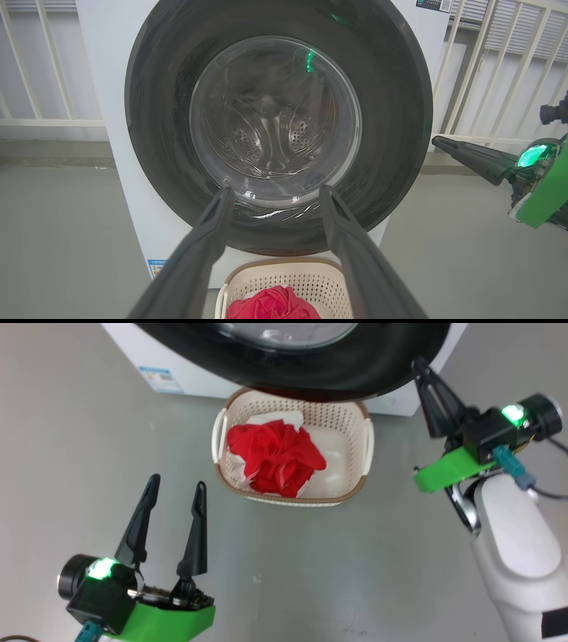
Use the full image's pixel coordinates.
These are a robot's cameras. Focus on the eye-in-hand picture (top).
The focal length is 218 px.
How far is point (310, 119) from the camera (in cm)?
43.8
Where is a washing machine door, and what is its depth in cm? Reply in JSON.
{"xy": [390, 132], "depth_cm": 37.1}
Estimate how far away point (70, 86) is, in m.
1.233
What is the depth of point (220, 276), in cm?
57.2
